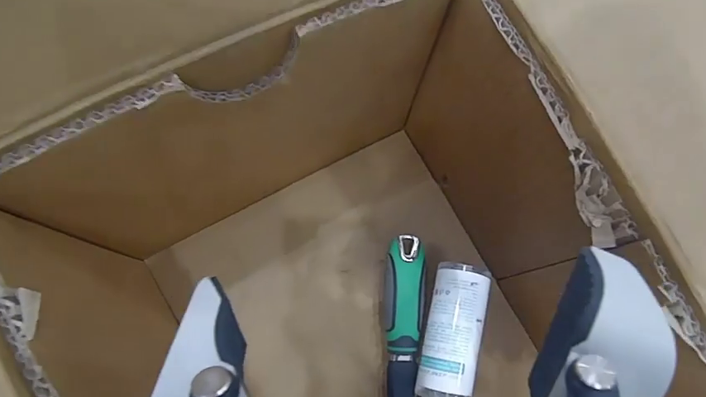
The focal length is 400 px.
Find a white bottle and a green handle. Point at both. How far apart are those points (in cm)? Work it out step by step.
White bottle: at (460, 293), depth ≈ 27.7 cm
Green handle: at (404, 269), depth ≈ 28.7 cm
Gap across the image ≈ 4.2 cm
Depth gap = 28.7 - 27.7 = 1.0 cm
Distance = sqrt(gap across the image^2 + depth gap^2) = sqrt(4.2^2 + 1.0^2) = 4.3 cm
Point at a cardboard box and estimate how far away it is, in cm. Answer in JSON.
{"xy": [613, 72], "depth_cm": 17.8}
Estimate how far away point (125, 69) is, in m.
0.15
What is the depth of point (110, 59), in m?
0.14
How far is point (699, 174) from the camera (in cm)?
17.5
